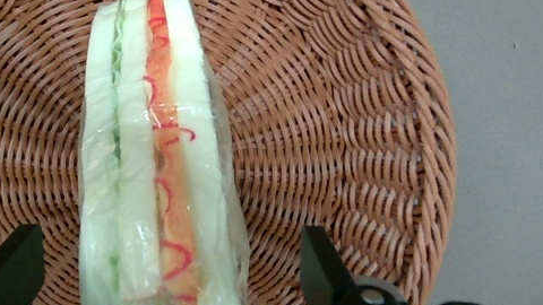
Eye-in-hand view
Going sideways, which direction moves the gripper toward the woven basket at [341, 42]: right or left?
Right.
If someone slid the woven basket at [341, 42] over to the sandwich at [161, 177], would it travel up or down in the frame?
Down.
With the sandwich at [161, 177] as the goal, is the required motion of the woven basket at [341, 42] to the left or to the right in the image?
Left.
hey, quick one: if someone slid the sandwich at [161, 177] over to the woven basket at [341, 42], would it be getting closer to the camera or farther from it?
Farther.
